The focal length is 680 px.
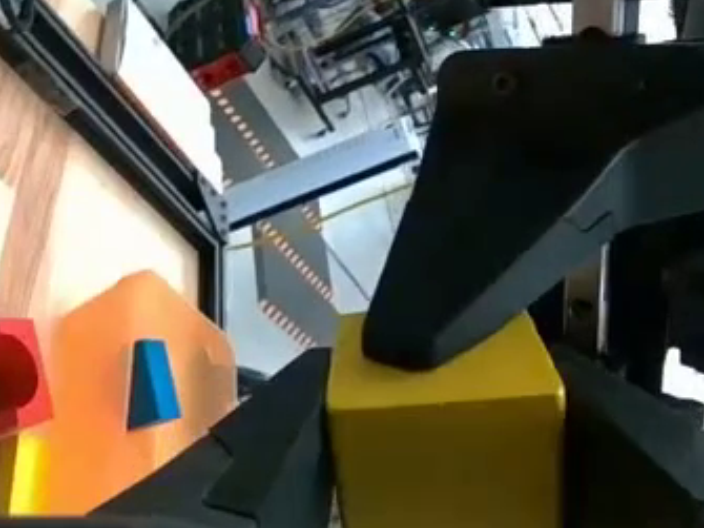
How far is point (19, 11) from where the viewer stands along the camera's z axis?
50.1cm

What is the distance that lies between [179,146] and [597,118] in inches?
24.11

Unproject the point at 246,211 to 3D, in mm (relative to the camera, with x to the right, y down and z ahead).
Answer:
(-380, -191, 2484)

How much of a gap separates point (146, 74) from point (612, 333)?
1.990 ft

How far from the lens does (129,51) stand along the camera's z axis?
64.9 centimetres

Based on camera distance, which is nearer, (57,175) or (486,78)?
(486,78)

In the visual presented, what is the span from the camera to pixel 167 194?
644 mm

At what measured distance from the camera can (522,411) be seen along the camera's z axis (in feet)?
0.282

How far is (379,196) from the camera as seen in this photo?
16.598 ft

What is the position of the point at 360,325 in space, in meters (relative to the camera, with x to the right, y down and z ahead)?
(0.001, 0.010, 0.108)

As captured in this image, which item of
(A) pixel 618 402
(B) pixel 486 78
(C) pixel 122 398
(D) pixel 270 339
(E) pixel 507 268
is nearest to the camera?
(A) pixel 618 402

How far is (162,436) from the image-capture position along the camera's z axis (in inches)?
20.50

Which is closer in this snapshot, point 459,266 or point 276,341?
point 459,266

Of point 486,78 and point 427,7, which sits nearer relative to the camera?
point 486,78

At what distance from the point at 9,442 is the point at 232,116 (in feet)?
10.592

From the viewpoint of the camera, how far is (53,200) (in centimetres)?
50.3

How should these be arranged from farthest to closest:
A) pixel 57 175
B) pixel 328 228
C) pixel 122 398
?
pixel 328 228 → pixel 57 175 → pixel 122 398

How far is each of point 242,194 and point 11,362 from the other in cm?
219.3

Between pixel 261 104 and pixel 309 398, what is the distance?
4.023 m

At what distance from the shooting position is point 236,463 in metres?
0.068

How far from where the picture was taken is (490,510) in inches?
3.58

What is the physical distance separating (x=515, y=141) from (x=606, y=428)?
68mm

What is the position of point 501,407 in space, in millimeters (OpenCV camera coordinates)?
(19, 18, 86)
